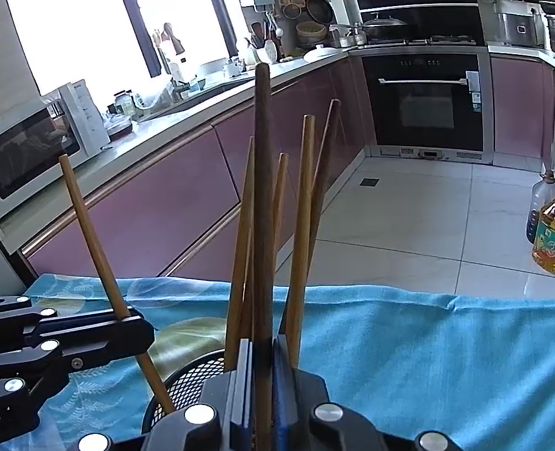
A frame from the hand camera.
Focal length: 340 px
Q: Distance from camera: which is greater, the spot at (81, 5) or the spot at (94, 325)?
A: The spot at (81, 5).
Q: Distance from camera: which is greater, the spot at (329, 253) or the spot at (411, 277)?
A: The spot at (329, 253).
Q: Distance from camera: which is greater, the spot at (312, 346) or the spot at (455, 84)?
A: The spot at (455, 84).
